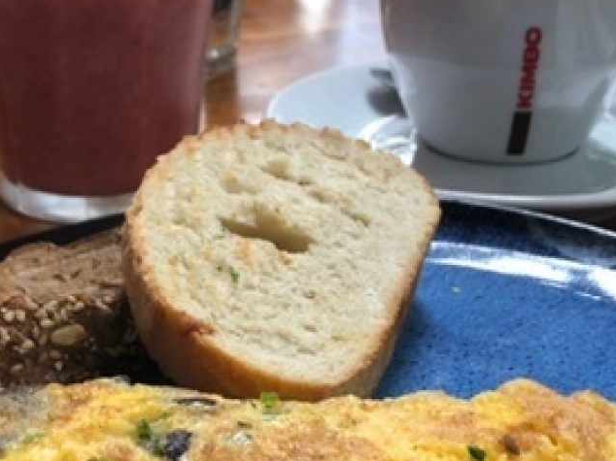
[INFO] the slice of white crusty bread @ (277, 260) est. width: 7.6cm
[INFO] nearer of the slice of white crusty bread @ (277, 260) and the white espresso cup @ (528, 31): the slice of white crusty bread
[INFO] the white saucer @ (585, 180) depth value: 54.2cm
